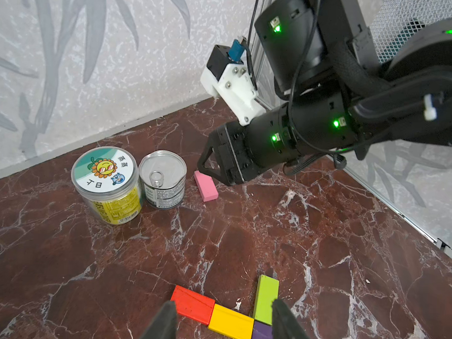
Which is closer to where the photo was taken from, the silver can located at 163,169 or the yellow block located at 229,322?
The yellow block sits closer.

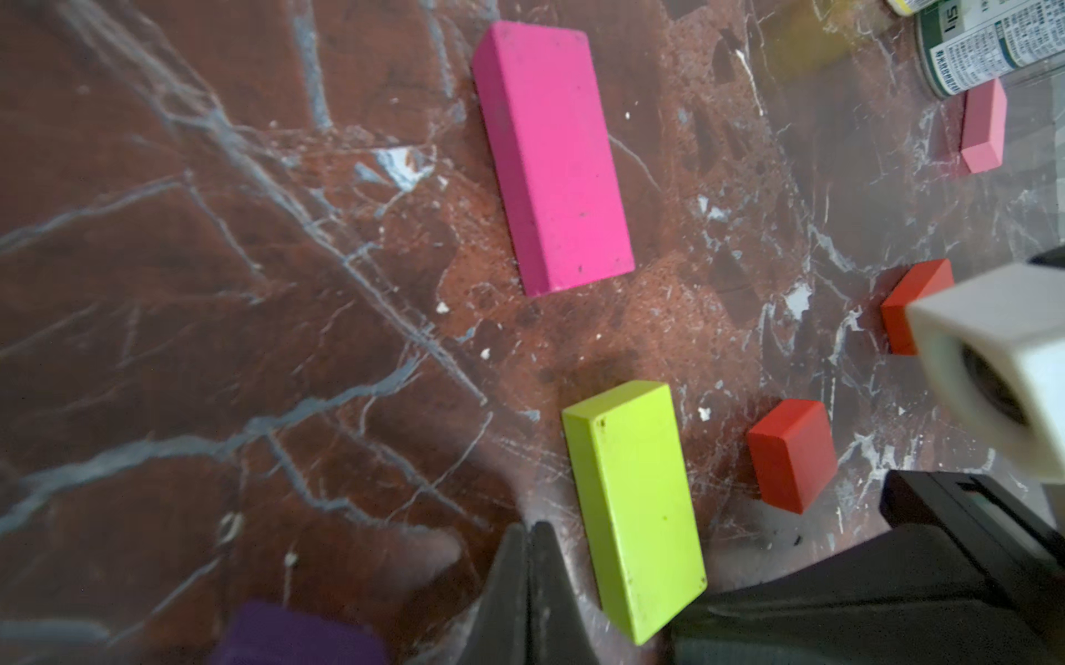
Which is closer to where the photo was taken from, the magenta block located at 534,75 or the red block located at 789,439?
The magenta block sits closer.

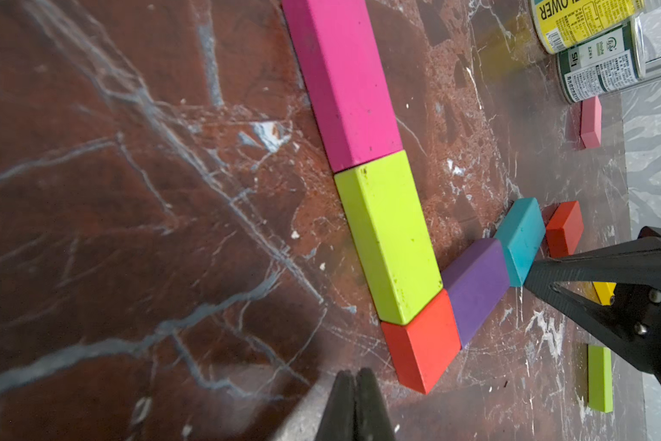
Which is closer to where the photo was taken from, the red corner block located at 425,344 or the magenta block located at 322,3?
The magenta block sits closer.

